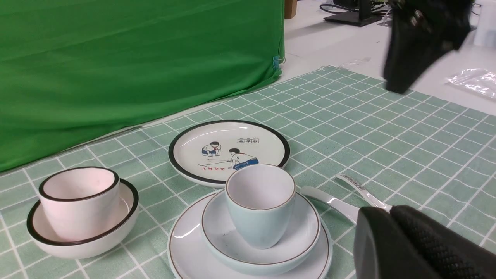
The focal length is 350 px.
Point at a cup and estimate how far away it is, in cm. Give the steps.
Location: (260, 186)
Opposite edges: (253, 247), (263, 164)
Size in the image = √((263 - 253)² + (247 - 164)²) = 84 px
True size ≈ 9.1 cm
Distance = focal length · true size / size in the image = 350 · 9.1 / 84 = 37.9 cm
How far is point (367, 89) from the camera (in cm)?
84.0
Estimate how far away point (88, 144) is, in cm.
59.4
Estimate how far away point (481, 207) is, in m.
0.479
